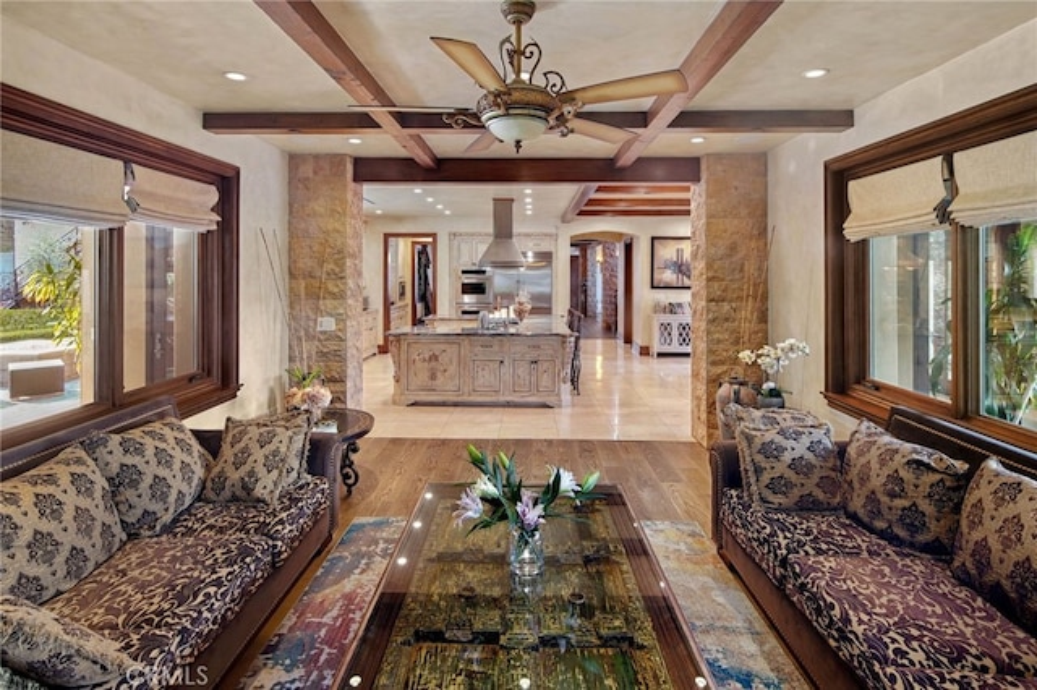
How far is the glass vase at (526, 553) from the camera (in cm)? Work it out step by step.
Edge pixels: (516, 528), (516, 575)
Real size ≈ 17.0 cm
Apparent size = 575 - 528 = 47 px
Focal length ≈ 620 px
Distance = focal length * real size / apparent size = 620 * 17.0 / 47 = 224.3 cm
